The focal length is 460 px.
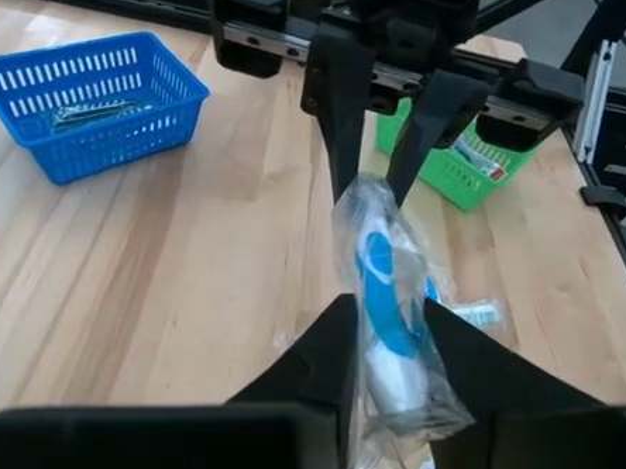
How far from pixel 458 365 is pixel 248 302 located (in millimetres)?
289

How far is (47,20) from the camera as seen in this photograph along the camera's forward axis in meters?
0.534

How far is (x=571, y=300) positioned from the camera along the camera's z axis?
0.405m

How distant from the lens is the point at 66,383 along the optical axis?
290mm

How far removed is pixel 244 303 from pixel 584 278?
327 millimetres

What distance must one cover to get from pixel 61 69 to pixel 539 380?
47.2 cm

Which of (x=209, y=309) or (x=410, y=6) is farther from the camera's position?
(x=209, y=309)

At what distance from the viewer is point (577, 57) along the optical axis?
1.874 ft

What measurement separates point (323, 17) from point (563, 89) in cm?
11.6

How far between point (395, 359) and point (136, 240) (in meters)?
0.323

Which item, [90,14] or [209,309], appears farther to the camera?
[90,14]

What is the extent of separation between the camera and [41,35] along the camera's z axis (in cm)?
51.3

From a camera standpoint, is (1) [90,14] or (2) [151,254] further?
(1) [90,14]

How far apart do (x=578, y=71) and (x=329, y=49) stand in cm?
52.7

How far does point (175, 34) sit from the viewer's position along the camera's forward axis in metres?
0.563

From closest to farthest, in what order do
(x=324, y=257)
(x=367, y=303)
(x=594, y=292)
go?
(x=367, y=303), (x=324, y=257), (x=594, y=292)

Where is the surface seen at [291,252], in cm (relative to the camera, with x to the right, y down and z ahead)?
(-1.8, 1.5, 38.4)

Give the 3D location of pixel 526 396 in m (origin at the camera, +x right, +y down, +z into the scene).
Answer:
(0.028, 0.022, 0.058)

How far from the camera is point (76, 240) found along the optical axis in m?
0.358

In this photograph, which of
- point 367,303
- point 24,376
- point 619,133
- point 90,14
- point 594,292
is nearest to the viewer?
point 367,303

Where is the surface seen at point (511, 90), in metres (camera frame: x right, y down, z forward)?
(0.098, -0.071, 0.219)

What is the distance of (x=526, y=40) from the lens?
2685mm

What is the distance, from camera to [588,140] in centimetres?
55.9
